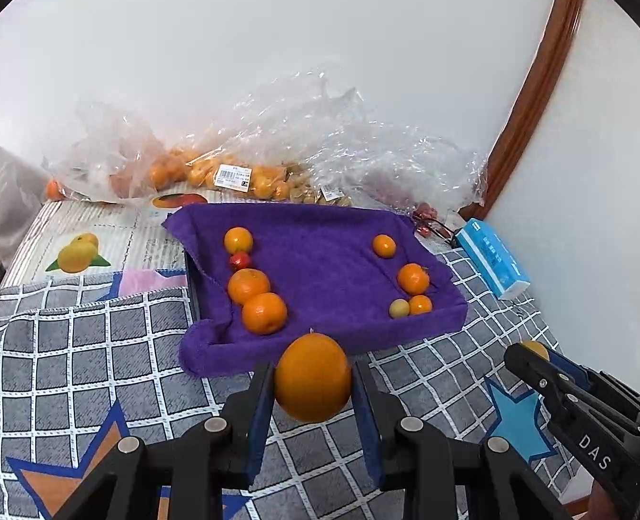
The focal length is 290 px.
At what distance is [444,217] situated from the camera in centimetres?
58.7

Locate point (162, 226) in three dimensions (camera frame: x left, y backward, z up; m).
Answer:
(0.204, -0.343, 0.048)

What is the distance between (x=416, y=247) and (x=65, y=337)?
0.466 metres

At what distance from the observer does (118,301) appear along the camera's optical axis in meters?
0.240

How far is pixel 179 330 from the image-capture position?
24.3cm

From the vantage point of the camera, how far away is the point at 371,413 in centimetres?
7.8

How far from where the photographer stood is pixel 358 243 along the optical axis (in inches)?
16.96

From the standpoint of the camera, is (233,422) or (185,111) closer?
(233,422)

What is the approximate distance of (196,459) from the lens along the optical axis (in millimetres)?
55

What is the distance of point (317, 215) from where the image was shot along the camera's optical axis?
1.391 ft

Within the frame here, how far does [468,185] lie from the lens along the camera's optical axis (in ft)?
1.921

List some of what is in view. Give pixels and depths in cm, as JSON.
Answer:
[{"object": "purple towel", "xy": [317, 259], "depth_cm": 37.9}, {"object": "quilt", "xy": [79, 345], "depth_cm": 19.3}, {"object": "pale yellow fruit", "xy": [398, 307], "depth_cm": 33.3}]

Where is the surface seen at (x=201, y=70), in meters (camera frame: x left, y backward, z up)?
(0.190, -0.383, 0.321)

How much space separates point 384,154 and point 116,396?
18.91 inches

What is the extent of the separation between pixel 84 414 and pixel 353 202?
0.475m

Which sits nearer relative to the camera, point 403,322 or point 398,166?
point 403,322

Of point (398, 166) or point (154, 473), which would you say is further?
point (398, 166)

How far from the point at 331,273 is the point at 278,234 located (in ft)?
0.299
